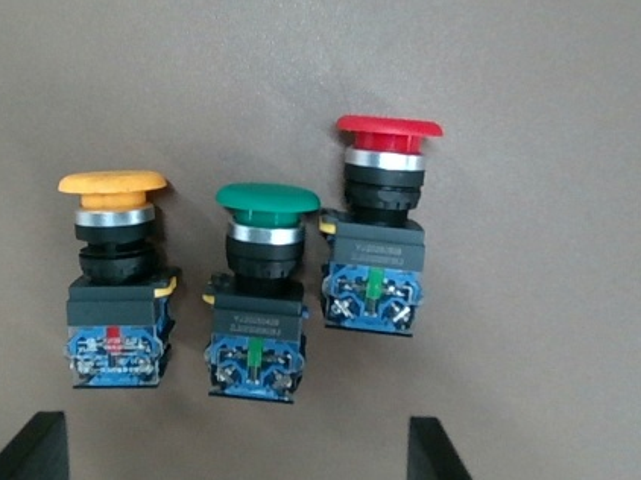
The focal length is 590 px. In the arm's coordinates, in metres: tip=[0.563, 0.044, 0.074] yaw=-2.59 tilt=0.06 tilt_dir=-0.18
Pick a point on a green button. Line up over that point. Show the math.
Green button: pixel (265, 292)
Where the gripper would land: (257, 368)
Error right in the image ≈ 0.003 m
Error up in the image ≈ 0.029 m
Image right, in the arm's axes = (cos(yaw), sin(yaw)) = (cos(-2.59), sin(-2.59)) = (-0.852, -0.524)
Image up, in the arm's axes = (-sin(yaw), cos(yaw)) = (0.524, -0.852)
Move = error right × image right + error up × image up = 0.003 × (-0.852, -0.524) + 0.029 × (0.524, -0.852) = (0.013, -0.026) m
New position = tip + move = (0.563, 0.044) + (0.013, -0.026) = (0.576, 0.018) m
Length of the move = √(0.013² + (-0.026)²) = 0.029 m
Lined up already (within 0.02 m)? 0.029 ≥ 0.02, so no
